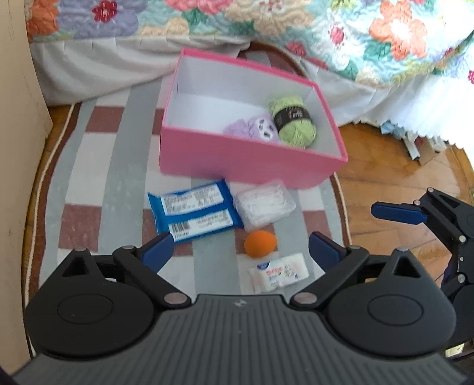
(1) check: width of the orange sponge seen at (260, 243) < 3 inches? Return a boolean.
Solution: True
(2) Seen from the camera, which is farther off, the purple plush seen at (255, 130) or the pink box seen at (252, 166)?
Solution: purple plush
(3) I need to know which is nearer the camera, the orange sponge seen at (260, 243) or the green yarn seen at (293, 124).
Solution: orange sponge
